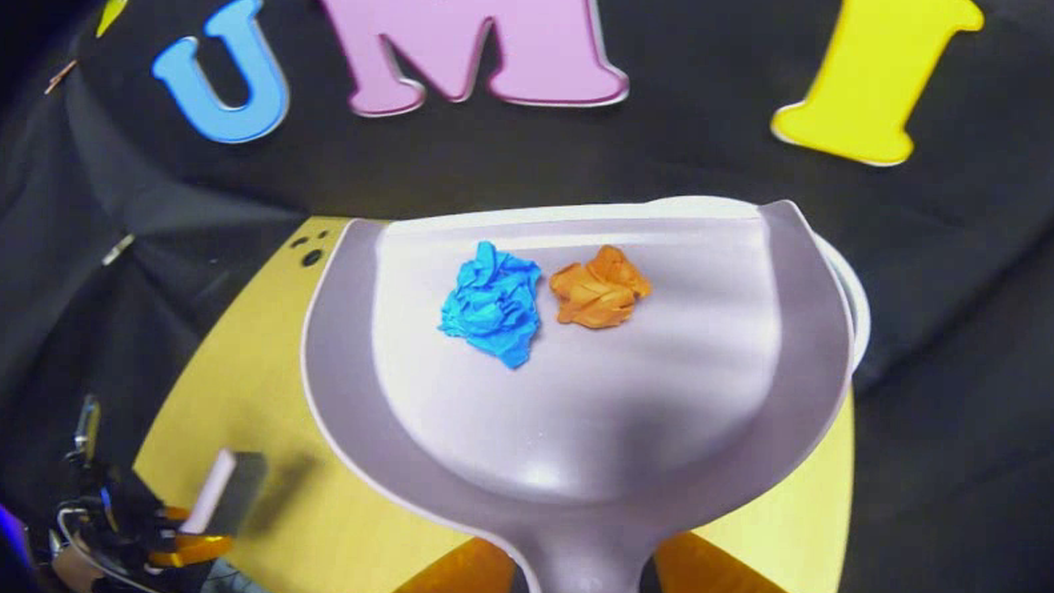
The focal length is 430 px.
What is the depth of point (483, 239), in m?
0.195
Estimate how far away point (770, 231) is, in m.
0.183
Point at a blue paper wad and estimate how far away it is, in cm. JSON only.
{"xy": [493, 304], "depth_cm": 17.5}
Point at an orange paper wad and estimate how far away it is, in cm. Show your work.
Pixel: (600, 287)
Endpoints: (554, 315), (639, 271)
Apparent size = sqrt((639 - 554)**2 + (315 - 271)**2) = 96 px
Real size ~ 4.2 cm
Distance from the camera = focal length * real size / apparent size = 430 * 4.2 / 96 = 18.8 cm
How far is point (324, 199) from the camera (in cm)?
62.0
